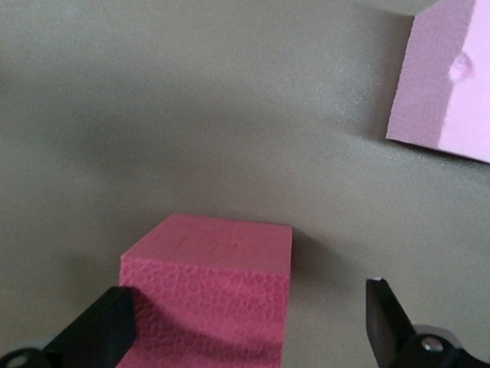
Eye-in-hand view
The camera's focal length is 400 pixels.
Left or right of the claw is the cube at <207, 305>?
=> Pretty sure it's left.
